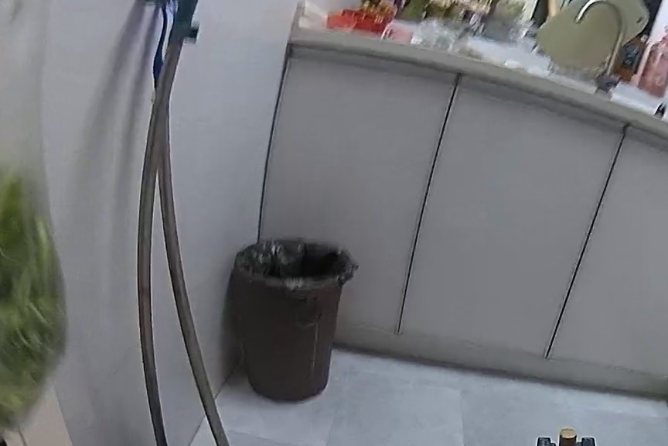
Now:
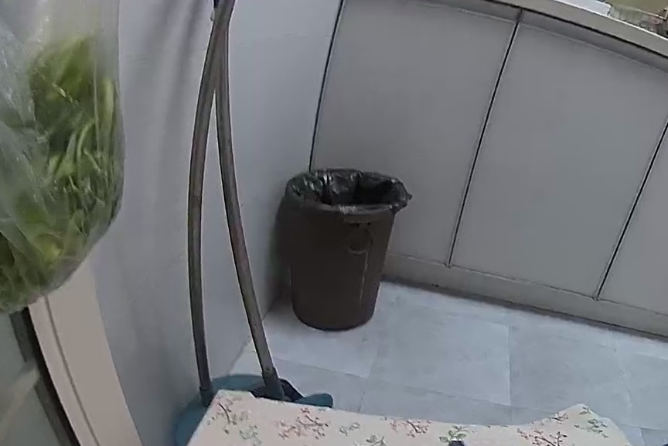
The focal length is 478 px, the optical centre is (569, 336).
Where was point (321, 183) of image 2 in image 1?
[269, 255]
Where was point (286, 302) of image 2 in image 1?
[241, 374]
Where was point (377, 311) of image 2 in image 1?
[331, 381]
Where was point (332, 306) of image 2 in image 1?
[285, 379]
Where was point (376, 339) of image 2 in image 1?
[330, 410]
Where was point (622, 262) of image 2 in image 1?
[570, 320]
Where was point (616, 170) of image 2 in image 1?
[559, 230]
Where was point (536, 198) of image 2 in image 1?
[481, 262]
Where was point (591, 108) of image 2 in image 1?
[531, 169]
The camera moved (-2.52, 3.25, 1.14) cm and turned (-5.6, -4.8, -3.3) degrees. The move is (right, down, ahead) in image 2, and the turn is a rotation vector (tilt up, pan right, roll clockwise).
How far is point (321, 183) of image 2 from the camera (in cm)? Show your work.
In image 1: (269, 255)
Lens distortion: too large to triangulate
Depth by eye: about 91.7 cm
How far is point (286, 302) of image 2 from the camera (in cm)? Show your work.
In image 1: (241, 374)
Lens distortion: too large to triangulate
Depth by eye: about 98.7 cm
